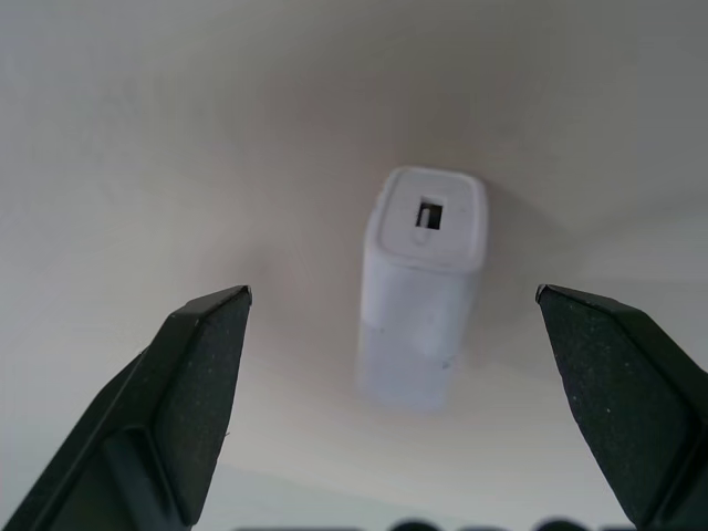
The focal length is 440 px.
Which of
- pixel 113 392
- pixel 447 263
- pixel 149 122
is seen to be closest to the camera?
pixel 113 392

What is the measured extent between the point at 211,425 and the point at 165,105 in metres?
0.075

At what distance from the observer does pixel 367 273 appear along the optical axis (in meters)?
0.093

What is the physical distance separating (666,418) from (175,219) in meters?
0.121

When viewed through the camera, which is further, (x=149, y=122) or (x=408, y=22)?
(x=149, y=122)

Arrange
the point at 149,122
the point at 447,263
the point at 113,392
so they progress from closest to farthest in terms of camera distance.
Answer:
the point at 113,392 < the point at 447,263 < the point at 149,122

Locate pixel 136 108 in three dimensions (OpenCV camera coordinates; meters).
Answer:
(-0.054, -0.039, 0.106)

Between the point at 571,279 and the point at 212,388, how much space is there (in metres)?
0.089

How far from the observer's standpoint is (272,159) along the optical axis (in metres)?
0.107

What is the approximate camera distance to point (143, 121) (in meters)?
0.108

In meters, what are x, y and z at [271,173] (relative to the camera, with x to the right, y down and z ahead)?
(-0.021, -0.024, 0.109)

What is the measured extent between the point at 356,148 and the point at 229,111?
0.031 m

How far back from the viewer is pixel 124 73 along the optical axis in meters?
0.101

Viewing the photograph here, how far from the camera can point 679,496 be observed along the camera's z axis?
0.062m

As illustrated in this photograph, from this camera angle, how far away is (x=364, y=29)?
0.085m

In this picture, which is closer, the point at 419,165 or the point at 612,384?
the point at 612,384

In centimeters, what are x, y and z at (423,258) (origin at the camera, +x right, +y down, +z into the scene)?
(1.4, -0.2, 8.8)

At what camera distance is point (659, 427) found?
2.55 inches

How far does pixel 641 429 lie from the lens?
2.70 inches

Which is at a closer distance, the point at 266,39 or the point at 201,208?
the point at 266,39

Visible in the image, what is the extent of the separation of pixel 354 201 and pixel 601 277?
0.065m

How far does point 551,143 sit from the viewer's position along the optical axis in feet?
0.303

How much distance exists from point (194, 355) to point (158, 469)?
0.056ft
